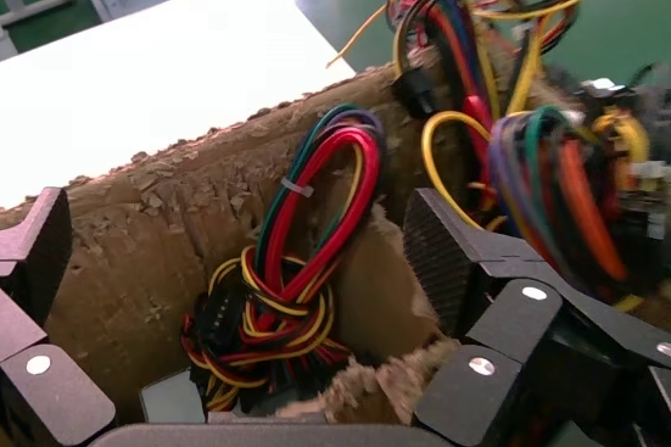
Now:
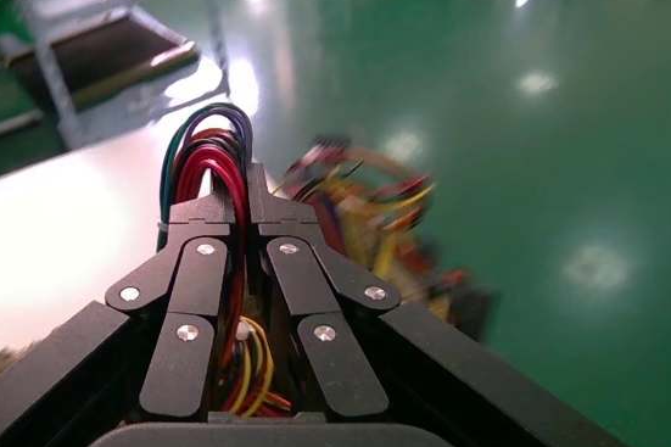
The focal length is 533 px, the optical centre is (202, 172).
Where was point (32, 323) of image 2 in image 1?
hidden
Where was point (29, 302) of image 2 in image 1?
[82, 164]
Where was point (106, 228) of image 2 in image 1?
[156, 93]
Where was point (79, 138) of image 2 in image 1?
[119, 10]
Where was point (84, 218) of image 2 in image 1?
[133, 83]
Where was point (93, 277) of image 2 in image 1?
[145, 140]
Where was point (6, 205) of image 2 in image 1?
[51, 71]
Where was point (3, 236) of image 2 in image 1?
[50, 102]
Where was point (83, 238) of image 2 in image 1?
[133, 102]
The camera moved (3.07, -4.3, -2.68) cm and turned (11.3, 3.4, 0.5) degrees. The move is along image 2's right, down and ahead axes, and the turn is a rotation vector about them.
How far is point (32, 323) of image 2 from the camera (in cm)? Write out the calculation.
In image 1: hidden, so can't triangulate
Depth: about 64.8 cm
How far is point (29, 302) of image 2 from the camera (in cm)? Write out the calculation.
In image 1: (82, 164)
Lens distortion: small
Without the rotation = (82, 164) rotated by (-11.3, -3.4, -0.5) degrees = (46, 272)
Disparity in y = 272 - 302 = -30 px
Pixels from centre = 272 - 172 = 100 px
Depth = (focal length * move down - pixels from centre * move ahead) / disparity = (533 * (-4.3) - 100 * (-2.68)) / (-30) = (-2291.9 - (-268)) / (-30) = -2023.9 / (-30) = 67.5 cm
